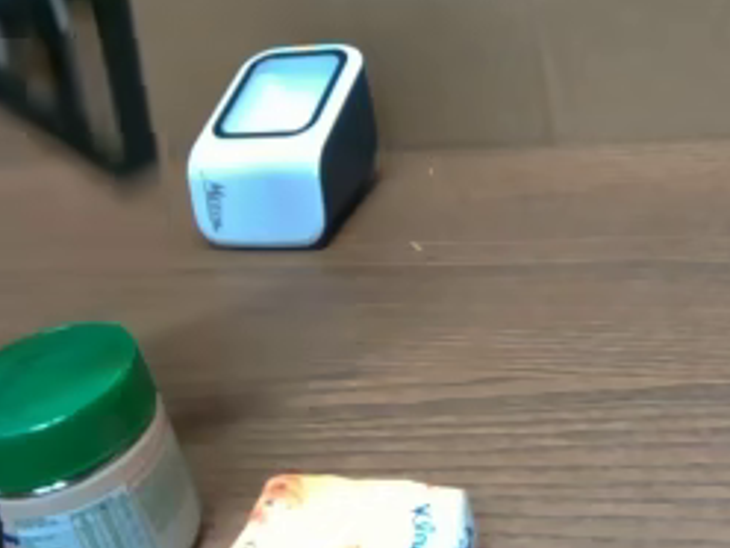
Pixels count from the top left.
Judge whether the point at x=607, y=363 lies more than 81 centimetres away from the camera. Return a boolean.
False
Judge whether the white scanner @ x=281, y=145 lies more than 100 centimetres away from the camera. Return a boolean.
False
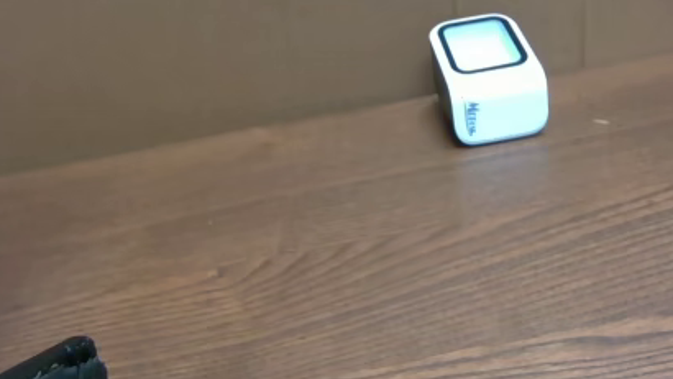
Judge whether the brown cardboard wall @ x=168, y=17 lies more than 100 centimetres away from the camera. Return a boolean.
False
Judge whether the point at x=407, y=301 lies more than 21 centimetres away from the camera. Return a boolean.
True
